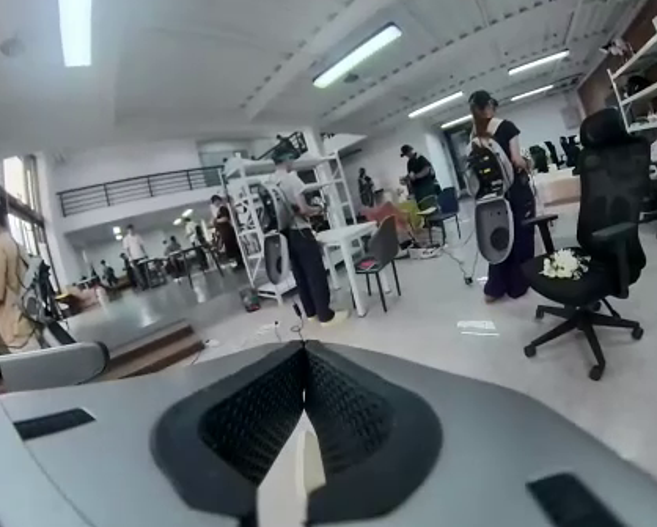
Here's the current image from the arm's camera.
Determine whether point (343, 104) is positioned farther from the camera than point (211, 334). Yes
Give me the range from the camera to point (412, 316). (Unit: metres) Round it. 1.9m.
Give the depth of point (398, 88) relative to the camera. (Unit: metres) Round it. It's roughly 3.4m from the lens.
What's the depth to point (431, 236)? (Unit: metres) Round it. Somewhere near 3.5m.
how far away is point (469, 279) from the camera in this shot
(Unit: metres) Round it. Roughly 2.1m.
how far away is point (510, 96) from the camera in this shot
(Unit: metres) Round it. Somewhere near 3.8m.
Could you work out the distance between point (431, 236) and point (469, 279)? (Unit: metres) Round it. I get 1.5m.
